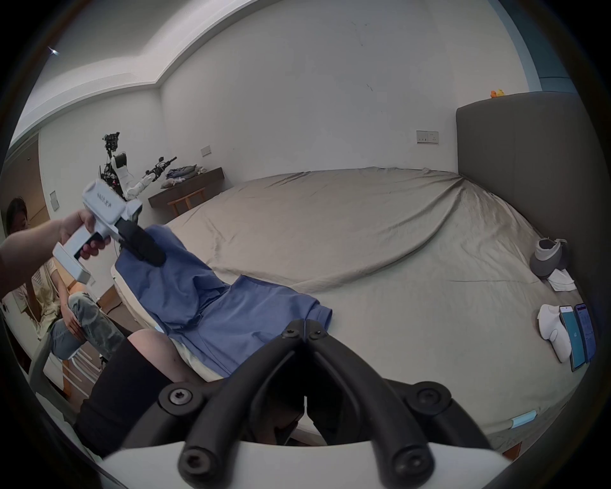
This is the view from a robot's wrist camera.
- For this photo, is the spot at pixel [393, 349] or the spot at pixel [153, 175] closer to the camera?
- The spot at pixel [393, 349].
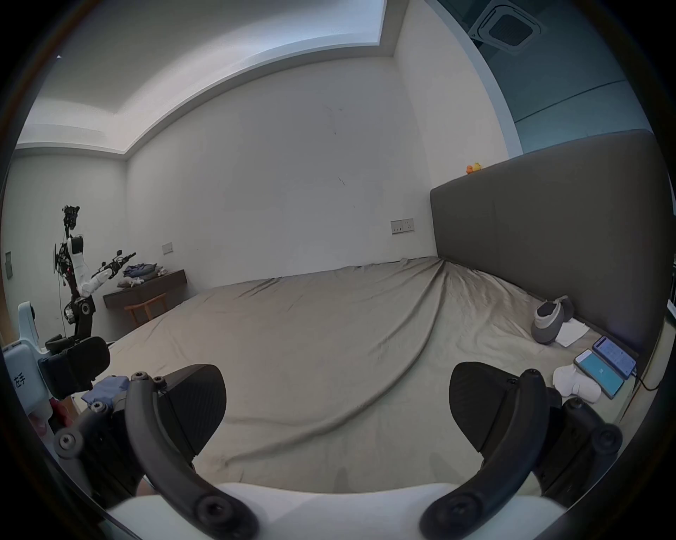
- For this photo, is the spot at pixel [346, 161] or the spot at pixel [427, 430] closer to the camera?
- The spot at pixel [427, 430].
